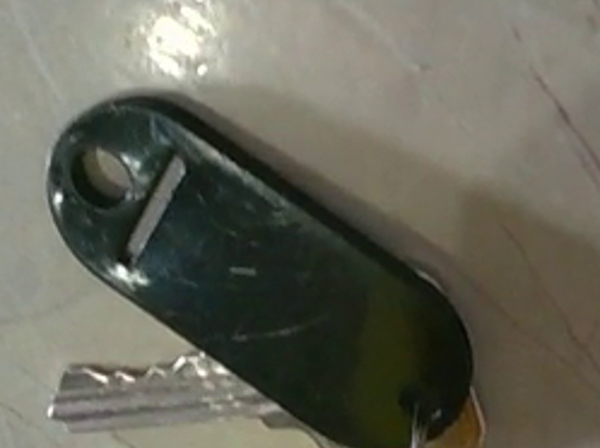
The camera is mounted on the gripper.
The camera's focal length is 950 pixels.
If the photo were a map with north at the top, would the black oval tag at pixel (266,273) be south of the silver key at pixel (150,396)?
No.
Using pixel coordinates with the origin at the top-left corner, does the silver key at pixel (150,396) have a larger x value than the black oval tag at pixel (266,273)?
No.
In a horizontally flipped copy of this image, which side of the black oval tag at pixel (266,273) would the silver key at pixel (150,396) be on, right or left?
Right.
